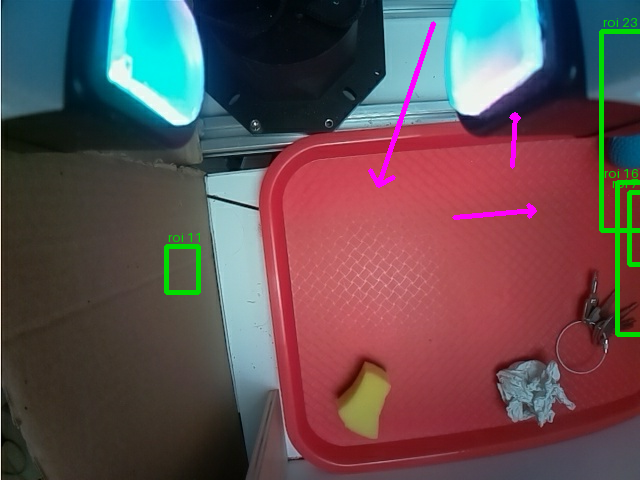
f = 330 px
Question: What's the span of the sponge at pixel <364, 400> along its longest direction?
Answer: In real life, the sponge at pixel <364, 400> is about 5.9 cm long.

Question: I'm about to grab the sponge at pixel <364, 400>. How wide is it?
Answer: Edge to edge, the sponge at pixel <364, 400> spans 3.7 cm.

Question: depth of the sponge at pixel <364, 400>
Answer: In camera coordinates, the sponge at pixel <364, 400> has a depth of 27.5 cm.

